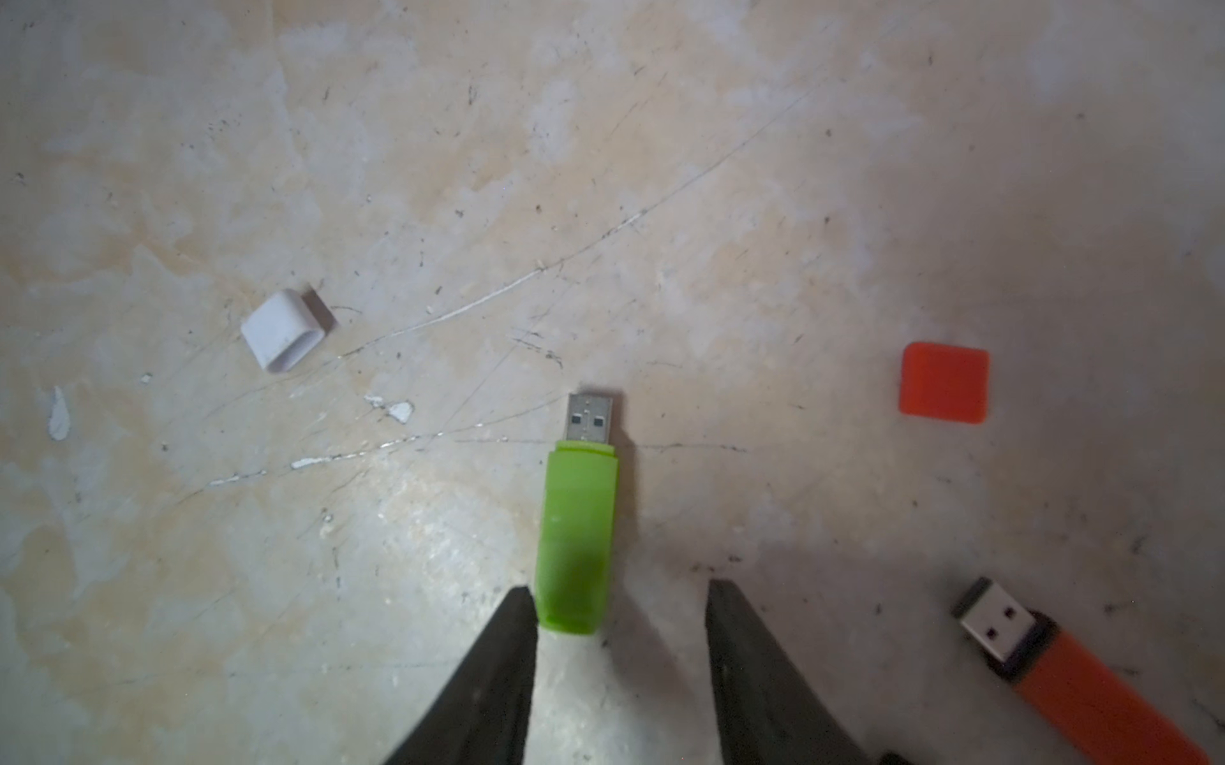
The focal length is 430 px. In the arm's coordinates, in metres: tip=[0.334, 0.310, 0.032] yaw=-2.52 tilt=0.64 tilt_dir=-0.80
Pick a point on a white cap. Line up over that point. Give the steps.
White cap: at (284, 330)
Going straight down, the gripper lands at: (626, 593)
Gap right in the picture: about -0.101 m
Gap up in the picture: about 0.066 m
Picture right, in the arm's axes = (cos(yaw), sin(yaw)) = (cos(-2.52), sin(-2.52)) = (-0.813, -0.582)
Picture up, in the arm's axes = (-sin(yaw), cos(yaw)) = (0.582, -0.813)
Move = gap right * picture right + gap up * picture up = -0.101 * (-0.813, -0.582) + 0.066 * (0.582, -0.813) = (0.121, 0.005) m
Goal = tip + move = (0.334, 0.310) + (0.121, 0.005) = (0.455, 0.315) m
Distance to move = sqrt(0.121^2 + 0.005^2) = 0.121 m
Lined up to begin with (within 0.02 m)? 0.121 >= 0.02, so no
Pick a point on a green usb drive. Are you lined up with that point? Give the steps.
Green usb drive: at (577, 530)
Going straight down, the gripper lands at: (626, 593)
Gap right in the picture: about -0.012 m
Gap up in the picture: about 0.016 m
Picture right, in the arm's axes = (cos(yaw), sin(yaw)) = (cos(-2.52), sin(-2.52)) = (-0.813, -0.582)
Picture up, in the arm's axes = (-sin(yaw), cos(yaw)) = (0.582, -0.813)
Move = gap right * picture right + gap up * picture up = -0.012 * (-0.813, -0.582) + 0.016 * (0.582, -0.813) = (0.019, -0.006) m
Goal = tip + move = (0.334, 0.310) + (0.019, -0.006) = (0.353, 0.304) m
Distance to move = sqrt(0.019^2 + (-0.006)^2) = 0.01992 m
Lined up (within 0.02 m)? 0.01992 < 0.02, so yes
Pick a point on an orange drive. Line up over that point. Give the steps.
Orange drive: at (1061, 669)
Going straight down, the gripper lands at: (626, 593)
Gap right in the picture: about 0.098 m
Gap up in the picture: about -0.009 m
Picture right, in the arm's axes = (cos(yaw), sin(yaw)) = (cos(-2.52), sin(-2.52)) = (-0.813, -0.582)
Picture up, in the arm's axes = (-sin(yaw), cos(yaw)) = (0.582, -0.813)
Move = gap right * picture right + gap up * picture up = 0.098 * (-0.813, -0.582) + (-0.009) * (0.582, -0.813) = (-0.085, -0.050) m
Goal = tip + move = (0.334, 0.310) + (-0.085, -0.050) = (0.249, 0.260) m
Distance to move = sqrt((-0.085)^2 + (-0.050)^2) = 0.099 m
Lined up to begin with (within 0.02 m)? 0.099 >= 0.02, so no
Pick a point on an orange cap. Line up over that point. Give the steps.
Orange cap: at (945, 383)
Going straight down, the gripper lands at: (626, 593)
Gap right in the picture: about 0.080 m
Gap up in the picture: about 0.051 m
Picture right, in the arm's axes = (cos(yaw), sin(yaw)) = (cos(-2.52), sin(-2.52)) = (-0.813, -0.582)
Picture up, in the arm's axes = (-sin(yaw), cos(yaw)) = (0.582, -0.813)
Move = gap right * picture right + gap up * picture up = 0.080 * (-0.813, -0.582) + 0.051 * (0.582, -0.813) = (-0.035, -0.088) m
Goal = tip + move = (0.334, 0.310) + (-0.035, -0.088) = (0.299, 0.222) m
Distance to move = sqrt((-0.035)^2 + (-0.088)^2) = 0.095 m
Lined up to begin with (within 0.02 m)? 0.095 >= 0.02, so no
